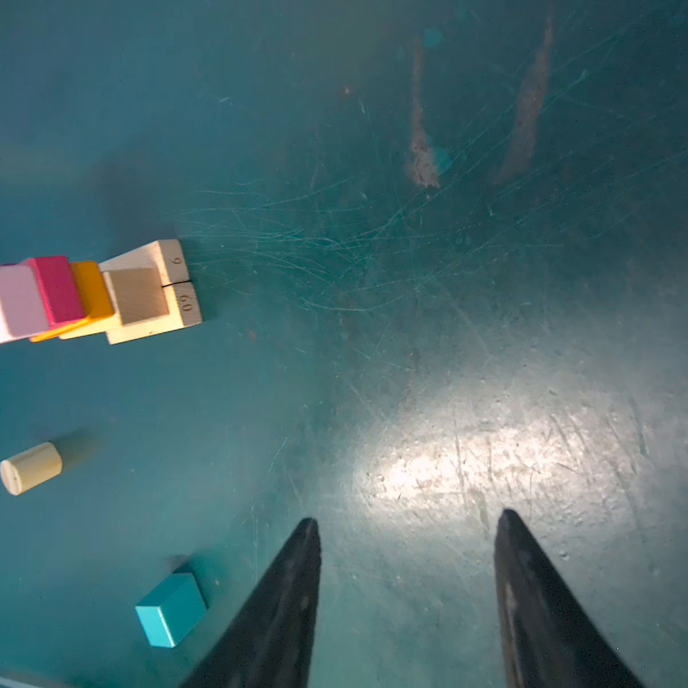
Operator: If the column index for the notched tan block seen at (186, 316) were accidentally copied from the tan cylinder seen at (33, 466), would it be too large or too small, with columns numbered left to right?
Robot: too small
Operator: Looking at the front of a transparency of this image, is the tan cylinder seen at (33, 466) on the right or left of the notched tan block seen at (186, 316)?
Robot: left
